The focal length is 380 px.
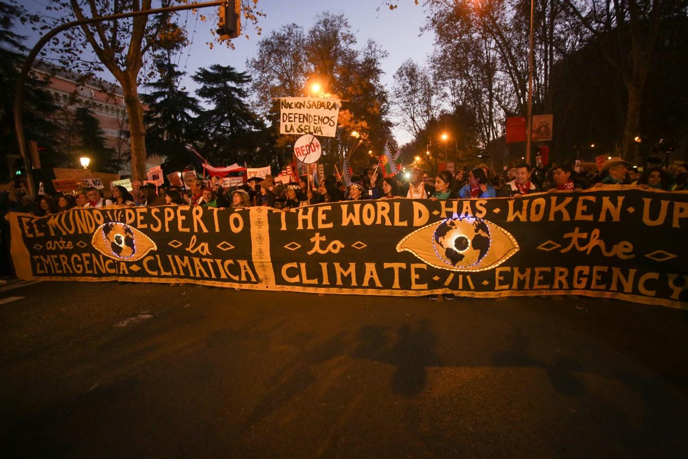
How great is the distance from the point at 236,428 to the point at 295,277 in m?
2.98

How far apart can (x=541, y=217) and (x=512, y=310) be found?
1.23 metres

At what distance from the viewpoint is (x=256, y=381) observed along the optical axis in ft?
10.4

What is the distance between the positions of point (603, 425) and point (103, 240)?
7.21m

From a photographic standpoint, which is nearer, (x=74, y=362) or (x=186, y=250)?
(x=74, y=362)

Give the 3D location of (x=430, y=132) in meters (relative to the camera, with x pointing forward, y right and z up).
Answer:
(43.69, 10.02, 11.28)

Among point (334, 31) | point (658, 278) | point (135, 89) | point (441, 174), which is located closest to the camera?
point (658, 278)

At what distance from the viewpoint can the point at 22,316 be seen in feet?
17.1

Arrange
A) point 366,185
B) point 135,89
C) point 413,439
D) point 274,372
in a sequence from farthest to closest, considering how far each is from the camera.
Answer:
point 135,89 > point 366,185 > point 274,372 > point 413,439

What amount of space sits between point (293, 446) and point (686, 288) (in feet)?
14.9

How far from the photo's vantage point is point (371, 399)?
286 cm

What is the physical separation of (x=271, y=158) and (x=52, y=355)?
1349 inches

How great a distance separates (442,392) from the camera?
2.92 metres

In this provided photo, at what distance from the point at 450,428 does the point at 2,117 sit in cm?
3145

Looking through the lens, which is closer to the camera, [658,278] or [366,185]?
[658,278]

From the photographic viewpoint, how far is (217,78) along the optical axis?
3484 centimetres

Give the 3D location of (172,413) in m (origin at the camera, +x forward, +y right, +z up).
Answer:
(2.81, -1.28, -1.37)

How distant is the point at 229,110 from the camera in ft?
115

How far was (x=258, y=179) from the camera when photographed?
1066 cm

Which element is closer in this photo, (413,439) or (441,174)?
(413,439)

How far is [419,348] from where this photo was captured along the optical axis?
3621 mm

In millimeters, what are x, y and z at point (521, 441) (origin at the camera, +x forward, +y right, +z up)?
(2379, 1120, -1335)

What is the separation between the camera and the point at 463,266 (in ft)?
16.0
